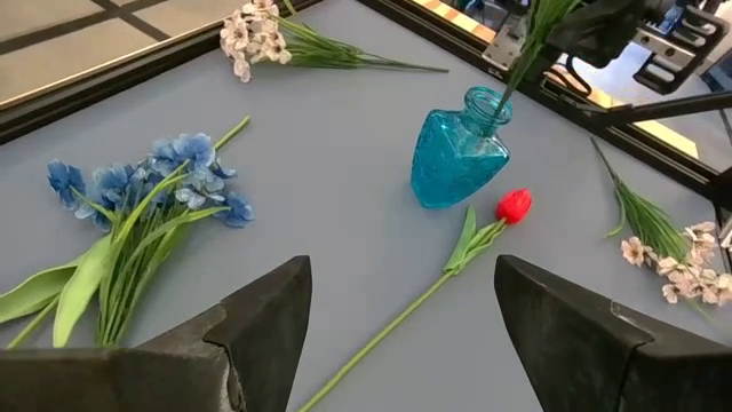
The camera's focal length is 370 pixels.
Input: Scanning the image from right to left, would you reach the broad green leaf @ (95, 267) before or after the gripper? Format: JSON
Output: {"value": "after"}
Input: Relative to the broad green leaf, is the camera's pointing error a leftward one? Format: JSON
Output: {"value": "no"}
